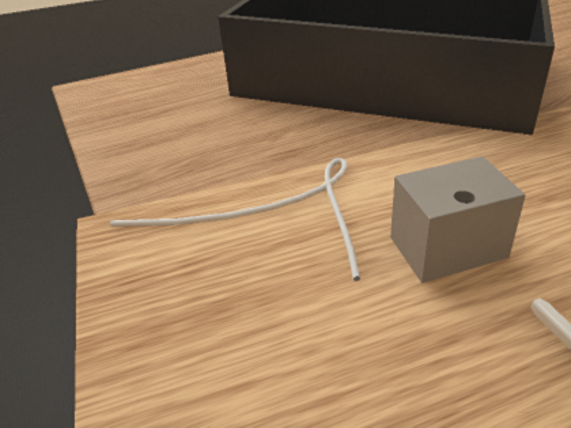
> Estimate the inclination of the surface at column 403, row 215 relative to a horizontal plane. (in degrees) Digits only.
90
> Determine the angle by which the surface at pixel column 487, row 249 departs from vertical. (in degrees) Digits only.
0
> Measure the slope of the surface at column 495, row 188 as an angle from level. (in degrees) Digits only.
0
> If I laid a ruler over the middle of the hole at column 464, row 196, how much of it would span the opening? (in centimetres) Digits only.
1.6
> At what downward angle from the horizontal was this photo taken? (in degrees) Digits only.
39
